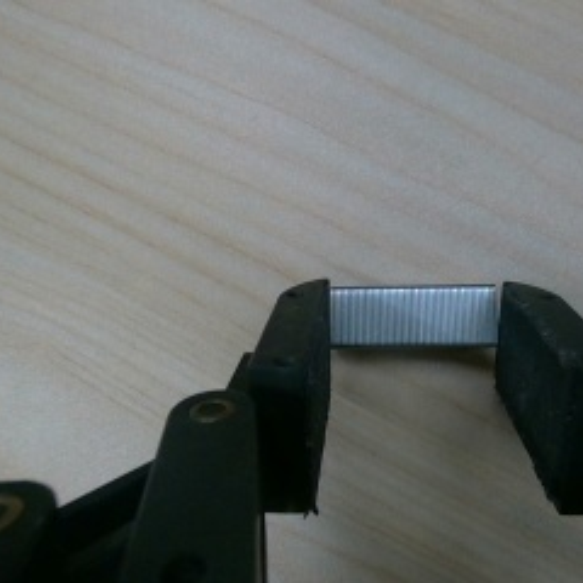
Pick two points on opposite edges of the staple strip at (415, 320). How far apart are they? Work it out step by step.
Actual span ≈ 1.0 cm
Endpoints: (415, 287), (415, 346)
Span in pixels = 346 - 287 = 59 px
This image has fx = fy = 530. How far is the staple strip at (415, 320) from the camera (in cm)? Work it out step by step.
Distance = focal length × actual span / span in pixels = 530 × 1.0 / 59 = 9.0 cm
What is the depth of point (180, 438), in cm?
6.1
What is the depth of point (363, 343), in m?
0.096
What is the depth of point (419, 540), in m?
0.111
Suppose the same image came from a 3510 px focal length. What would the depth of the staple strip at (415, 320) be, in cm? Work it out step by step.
Distance = focal length × actual span / span in pixels = 3510 × 1.0 / 59 = 59.5 cm
